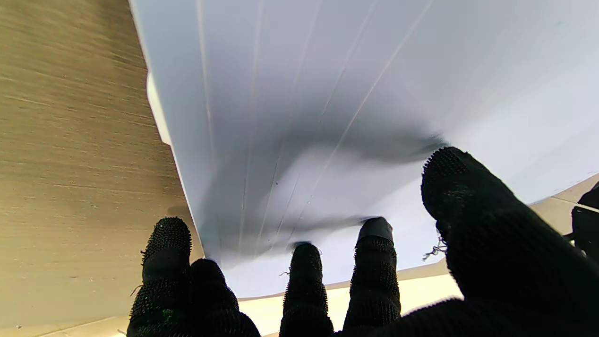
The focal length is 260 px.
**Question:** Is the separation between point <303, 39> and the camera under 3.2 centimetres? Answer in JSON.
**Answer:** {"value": false}

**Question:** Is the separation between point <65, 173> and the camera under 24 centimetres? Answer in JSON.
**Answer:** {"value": true}

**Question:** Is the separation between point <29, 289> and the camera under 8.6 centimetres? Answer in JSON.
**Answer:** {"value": false}

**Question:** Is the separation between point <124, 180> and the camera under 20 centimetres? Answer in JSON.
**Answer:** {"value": true}

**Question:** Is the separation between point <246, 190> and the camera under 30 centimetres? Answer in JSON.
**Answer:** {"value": true}

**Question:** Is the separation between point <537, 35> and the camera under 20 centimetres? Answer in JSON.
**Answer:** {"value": true}

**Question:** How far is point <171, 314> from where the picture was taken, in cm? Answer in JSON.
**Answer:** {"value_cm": 8.0}

